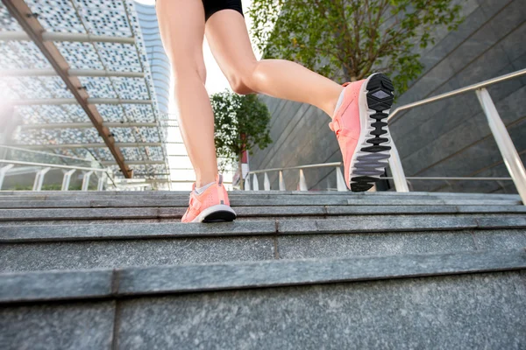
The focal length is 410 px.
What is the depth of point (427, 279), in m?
1.156
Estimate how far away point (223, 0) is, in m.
1.993
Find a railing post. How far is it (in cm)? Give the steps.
Location: (397, 171)
Opposite edges: (391, 143), (402, 191)
Span in the image = √((402 - 391)² + (191 - 143)²) = 49 px
Actual span ≈ 42.5 cm
Depth = focal length · actual span / span in the image = 410 · 42.5 / 49 = 355.6 cm
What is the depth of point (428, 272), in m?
1.146
